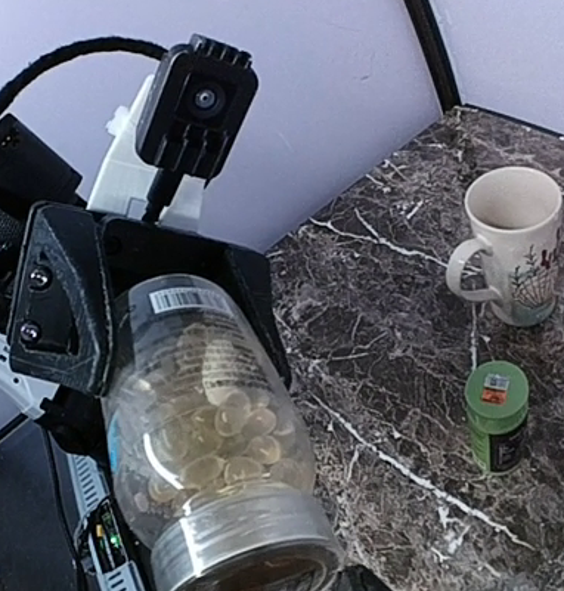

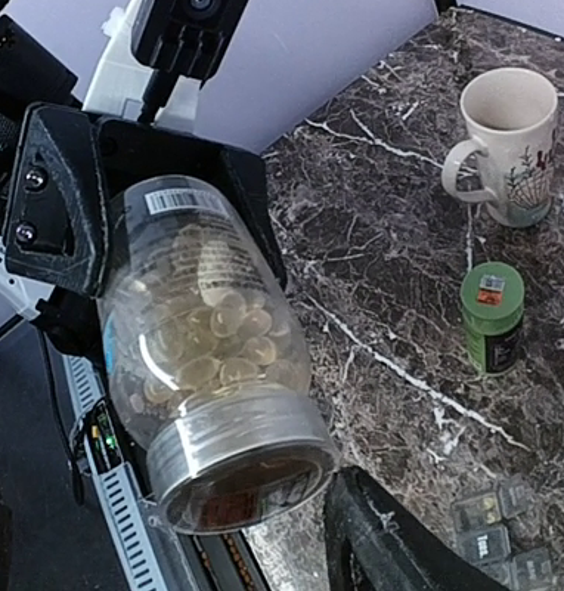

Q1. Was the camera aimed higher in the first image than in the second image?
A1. Yes.

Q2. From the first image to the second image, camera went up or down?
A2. Down.

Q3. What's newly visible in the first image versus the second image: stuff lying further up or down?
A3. Up.

